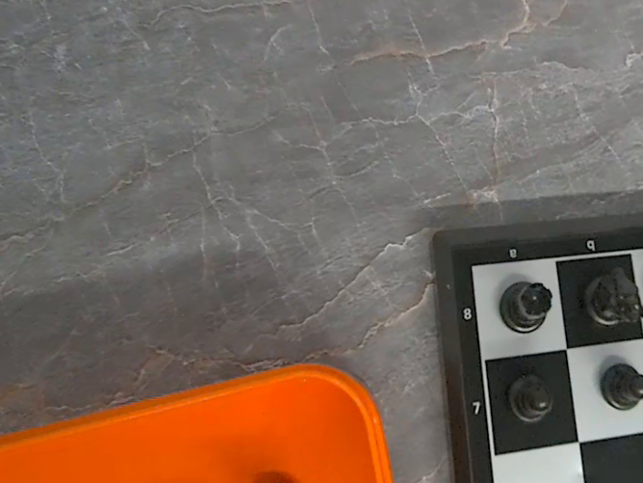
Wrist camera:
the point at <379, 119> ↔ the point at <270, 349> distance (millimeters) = 95
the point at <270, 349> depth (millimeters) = 259
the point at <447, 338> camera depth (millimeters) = 239
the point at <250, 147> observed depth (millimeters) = 275
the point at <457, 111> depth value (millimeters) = 269
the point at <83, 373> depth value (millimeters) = 264
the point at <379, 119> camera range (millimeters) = 272
